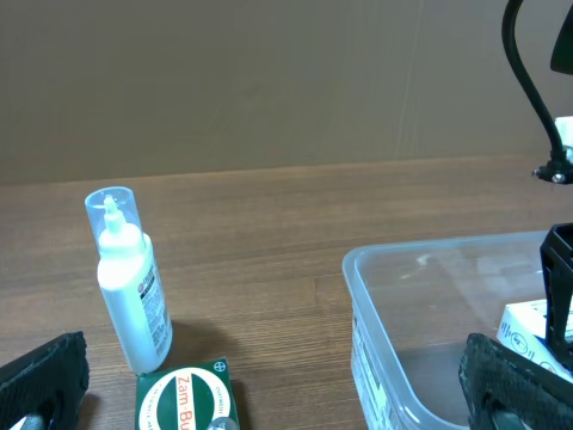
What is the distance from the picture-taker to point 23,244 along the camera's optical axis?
44.7 centimetres

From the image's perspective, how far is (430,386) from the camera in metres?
0.279

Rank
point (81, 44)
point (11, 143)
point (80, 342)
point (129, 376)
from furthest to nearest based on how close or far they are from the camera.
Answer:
point (11, 143) → point (81, 44) → point (129, 376) → point (80, 342)

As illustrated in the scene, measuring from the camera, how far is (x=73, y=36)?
490 mm

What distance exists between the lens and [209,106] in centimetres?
56.1

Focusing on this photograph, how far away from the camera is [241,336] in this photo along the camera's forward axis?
1.057 feet

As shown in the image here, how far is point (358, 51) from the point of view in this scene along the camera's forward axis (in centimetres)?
54.6

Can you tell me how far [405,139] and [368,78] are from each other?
120 millimetres

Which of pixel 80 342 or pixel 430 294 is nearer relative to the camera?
pixel 80 342

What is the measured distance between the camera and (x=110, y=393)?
0.275 metres

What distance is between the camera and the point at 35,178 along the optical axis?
58.4cm

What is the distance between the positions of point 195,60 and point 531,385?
543 millimetres

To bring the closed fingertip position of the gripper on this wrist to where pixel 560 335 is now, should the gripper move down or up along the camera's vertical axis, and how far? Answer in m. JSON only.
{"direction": "down", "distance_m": 0.034}

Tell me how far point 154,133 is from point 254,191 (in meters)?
0.175

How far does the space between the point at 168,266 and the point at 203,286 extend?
0.174 ft

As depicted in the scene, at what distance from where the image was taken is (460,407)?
26.4 centimetres

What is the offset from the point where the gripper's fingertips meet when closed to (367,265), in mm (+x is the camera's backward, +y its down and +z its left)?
(-173, 1, -58)

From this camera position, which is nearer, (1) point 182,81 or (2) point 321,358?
(2) point 321,358

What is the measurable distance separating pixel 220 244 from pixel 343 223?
0.150 m

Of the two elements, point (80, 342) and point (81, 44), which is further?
point (81, 44)

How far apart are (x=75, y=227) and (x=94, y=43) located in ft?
0.792

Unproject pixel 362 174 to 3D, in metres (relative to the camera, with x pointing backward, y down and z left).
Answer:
(-0.595, -0.061, -0.115)

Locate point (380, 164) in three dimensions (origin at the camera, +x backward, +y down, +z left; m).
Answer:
(-0.631, -0.082, -0.151)

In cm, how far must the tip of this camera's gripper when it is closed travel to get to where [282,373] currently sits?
21.3

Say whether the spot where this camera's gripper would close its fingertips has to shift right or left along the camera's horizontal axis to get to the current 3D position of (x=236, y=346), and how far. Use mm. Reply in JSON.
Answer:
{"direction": "left", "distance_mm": 37}

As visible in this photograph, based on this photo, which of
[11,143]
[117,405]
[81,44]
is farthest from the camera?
[11,143]

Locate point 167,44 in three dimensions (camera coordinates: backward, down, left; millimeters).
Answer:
(-511, -227, 158)
